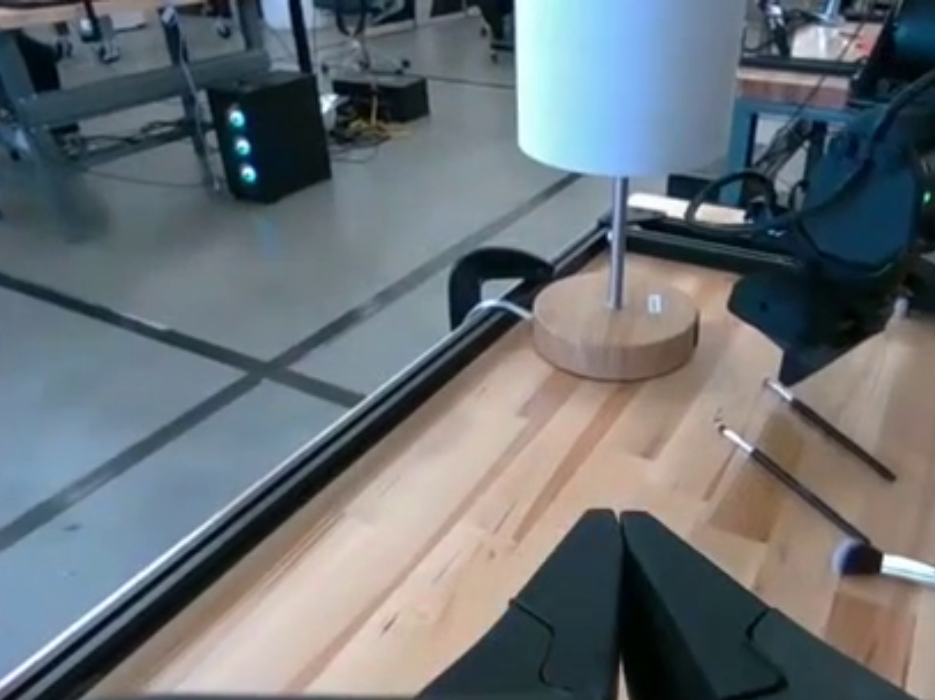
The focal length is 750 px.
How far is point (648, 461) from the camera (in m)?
0.519
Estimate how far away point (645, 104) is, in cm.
48.2
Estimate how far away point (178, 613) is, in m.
0.411
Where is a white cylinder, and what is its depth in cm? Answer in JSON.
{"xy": [629, 61], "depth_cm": 46.7}
